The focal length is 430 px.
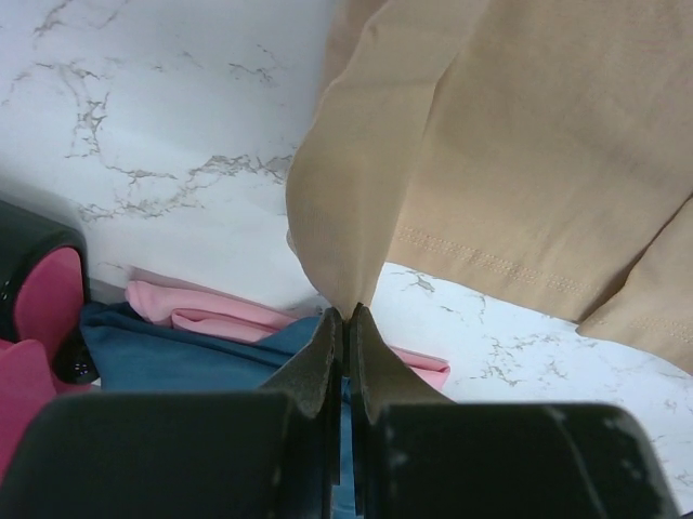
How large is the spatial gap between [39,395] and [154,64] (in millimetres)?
179

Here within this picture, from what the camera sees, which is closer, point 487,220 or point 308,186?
point 308,186

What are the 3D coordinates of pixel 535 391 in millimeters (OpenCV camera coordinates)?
(119, 85, 274)

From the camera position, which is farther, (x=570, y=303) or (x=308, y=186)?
(x=570, y=303)

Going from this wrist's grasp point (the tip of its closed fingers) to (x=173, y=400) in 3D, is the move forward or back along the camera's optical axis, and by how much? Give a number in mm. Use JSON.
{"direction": "back", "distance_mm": 115}

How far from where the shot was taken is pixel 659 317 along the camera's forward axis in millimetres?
211

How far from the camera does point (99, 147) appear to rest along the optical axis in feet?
0.691

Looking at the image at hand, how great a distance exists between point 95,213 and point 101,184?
0.075 feet

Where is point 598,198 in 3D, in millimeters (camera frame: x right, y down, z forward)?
(108, -28, 185)

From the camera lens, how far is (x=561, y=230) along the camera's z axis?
0.198 m

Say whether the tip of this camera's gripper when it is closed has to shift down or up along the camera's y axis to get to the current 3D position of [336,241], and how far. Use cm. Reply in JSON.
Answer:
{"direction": "up", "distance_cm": 2.5}

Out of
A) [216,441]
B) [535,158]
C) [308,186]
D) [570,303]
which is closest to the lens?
[216,441]

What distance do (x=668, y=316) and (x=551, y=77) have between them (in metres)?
0.138

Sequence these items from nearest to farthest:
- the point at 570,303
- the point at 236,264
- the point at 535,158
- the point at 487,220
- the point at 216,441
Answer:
the point at 216,441
the point at 535,158
the point at 487,220
the point at 570,303
the point at 236,264

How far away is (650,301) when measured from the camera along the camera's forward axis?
0.207 m

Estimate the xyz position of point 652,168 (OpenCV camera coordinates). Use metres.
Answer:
(0.123, -0.038, 0.173)

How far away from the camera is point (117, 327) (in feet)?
0.852

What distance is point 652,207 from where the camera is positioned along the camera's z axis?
0.183 metres

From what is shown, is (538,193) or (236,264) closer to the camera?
(538,193)

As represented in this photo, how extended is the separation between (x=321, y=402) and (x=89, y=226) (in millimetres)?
235

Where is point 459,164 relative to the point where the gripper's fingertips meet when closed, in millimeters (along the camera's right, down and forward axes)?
(49, -61, 37)

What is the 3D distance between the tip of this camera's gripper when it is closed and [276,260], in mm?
100

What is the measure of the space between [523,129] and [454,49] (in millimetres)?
44

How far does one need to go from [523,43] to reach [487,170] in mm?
51

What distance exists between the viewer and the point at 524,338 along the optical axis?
9.67 inches

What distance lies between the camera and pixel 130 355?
25.8 cm

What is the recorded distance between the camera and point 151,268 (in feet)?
0.851
